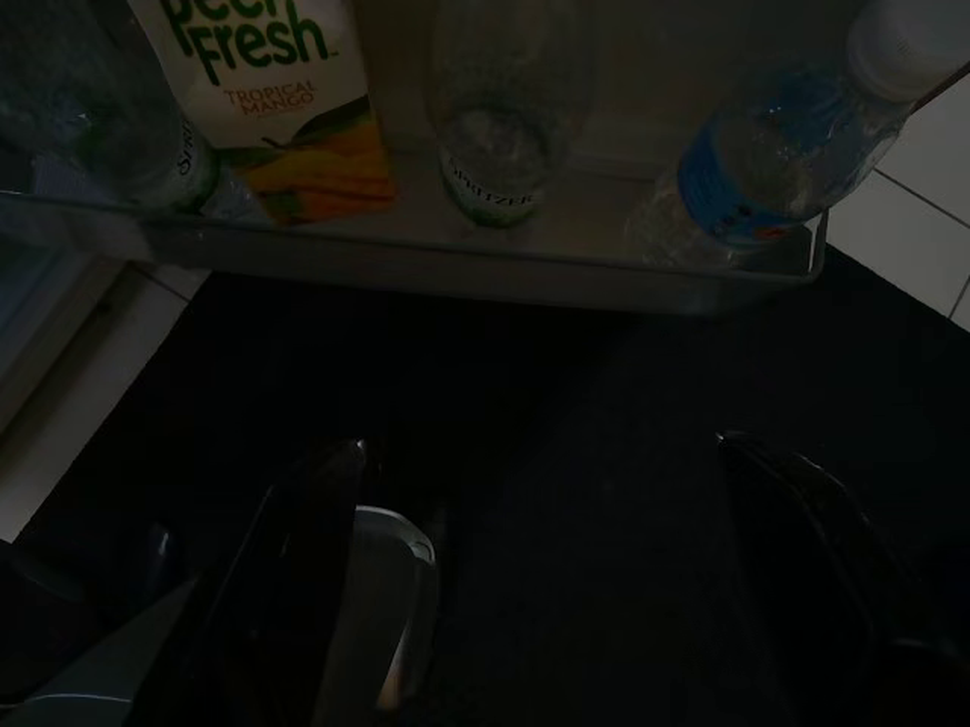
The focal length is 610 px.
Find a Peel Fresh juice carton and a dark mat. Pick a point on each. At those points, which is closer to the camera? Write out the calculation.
Peel Fresh juice carton: pixel (281, 93), depth ≈ 20.7 cm
Dark mat: pixel (608, 394), depth ≈ 62.3 cm
Comparison: 20.7 < 62.3
Closer to the camera: Peel Fresh juice carton
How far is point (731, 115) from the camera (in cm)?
22.0
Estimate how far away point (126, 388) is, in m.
0.608
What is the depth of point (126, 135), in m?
0.225
